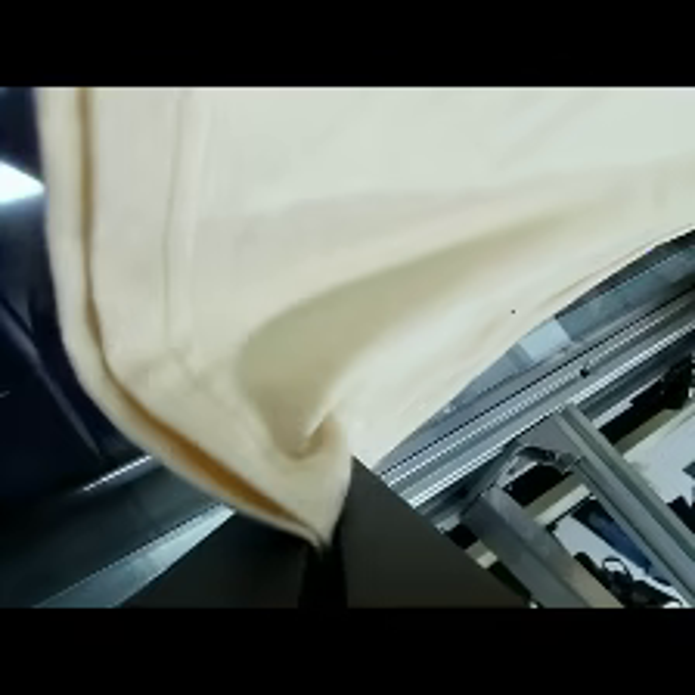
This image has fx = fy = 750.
Distance of the spot at pixel (603, 454) relative to the spot at pixel (488, 547), in centimetres? Format: JSON
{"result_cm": 13.7}
what depth is the spot at pixel (640, 367) at
In centimetres, please. Format: JSON
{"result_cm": 60.9}
Is the spot at pixel (603, 454) out past 20 centimeters from the camera? Format: JSON
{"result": true}
Any idea how far the spot at pixel (538, 525) is from the spot at pixel (640, 367), in centimetres? Format: JSON
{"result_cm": 19.1}
What is the distance between the spot at pixel (60, 538) and the spot at pixel (57, 529), measured point to point, in centimetres? Format: JSON
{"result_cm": 0.7}
The spot at pixel (60, 538) or the spot at pixel (631, 345), which one's closer? Format: JSON
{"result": "spot at pixel (60, 538)"}
Is the spot at pixel (538, 525) nearer the camera than the spot at pixel (57, 529) is? Format: JSON
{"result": false}
Is the spot at pixel (488, 547) less than 110 centimeters out from the lens? Format: JSON
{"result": true}
